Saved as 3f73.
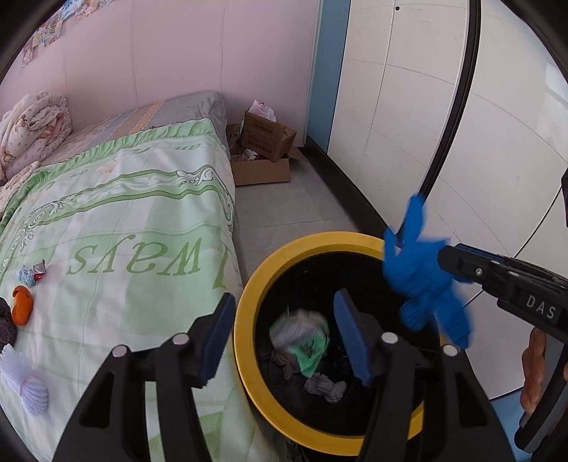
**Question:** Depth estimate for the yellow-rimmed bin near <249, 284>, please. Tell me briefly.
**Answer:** The depth is 22.5 centimeters.

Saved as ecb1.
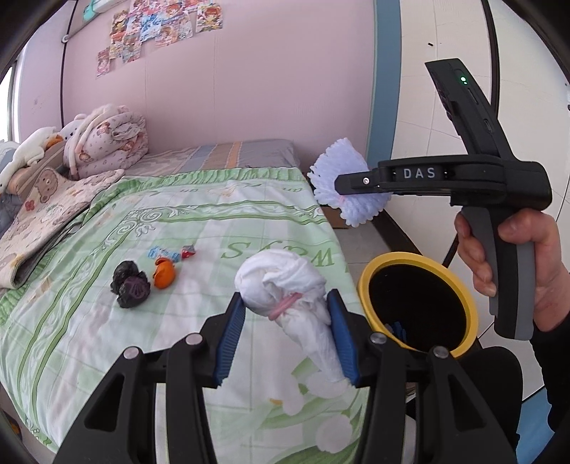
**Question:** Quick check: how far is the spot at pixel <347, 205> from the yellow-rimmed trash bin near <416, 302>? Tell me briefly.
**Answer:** Around 43.0 centimeters.

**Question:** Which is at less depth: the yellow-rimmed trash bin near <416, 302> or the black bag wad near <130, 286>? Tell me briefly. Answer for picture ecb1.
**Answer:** The black bag wad is in front.

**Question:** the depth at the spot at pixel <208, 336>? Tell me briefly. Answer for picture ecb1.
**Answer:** Around 7.9 centimeters.

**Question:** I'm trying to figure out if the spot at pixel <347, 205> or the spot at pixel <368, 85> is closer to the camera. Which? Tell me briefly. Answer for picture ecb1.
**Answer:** The spot at pixel <347, 205> is nearer.

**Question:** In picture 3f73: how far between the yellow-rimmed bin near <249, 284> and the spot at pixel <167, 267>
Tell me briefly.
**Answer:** Around 10.5 centimeters, point to point.

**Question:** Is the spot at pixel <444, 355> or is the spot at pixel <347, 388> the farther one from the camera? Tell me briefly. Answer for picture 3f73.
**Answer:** That's the spot at pixel <347, 388>.

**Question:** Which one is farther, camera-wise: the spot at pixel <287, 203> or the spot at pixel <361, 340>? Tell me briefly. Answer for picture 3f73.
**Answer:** I'd go with the spot at pixel <287, 203>.

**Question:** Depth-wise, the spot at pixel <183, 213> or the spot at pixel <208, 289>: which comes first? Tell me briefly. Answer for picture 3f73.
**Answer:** the spot at pixel <208, 289>

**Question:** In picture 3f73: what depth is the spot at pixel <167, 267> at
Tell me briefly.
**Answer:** Approximately 23.5 centimeters.

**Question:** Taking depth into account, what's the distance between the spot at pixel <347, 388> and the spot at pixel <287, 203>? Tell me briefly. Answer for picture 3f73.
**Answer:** It's about 101.7 centimeters.

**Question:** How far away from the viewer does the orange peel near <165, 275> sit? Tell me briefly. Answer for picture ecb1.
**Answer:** 33.4 centimeters.

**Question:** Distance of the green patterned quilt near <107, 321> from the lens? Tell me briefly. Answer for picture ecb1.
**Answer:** 26.0 centimeters, roughly.

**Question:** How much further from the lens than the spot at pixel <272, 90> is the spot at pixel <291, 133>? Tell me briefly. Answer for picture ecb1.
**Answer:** The gap is 20.8 centimeters.

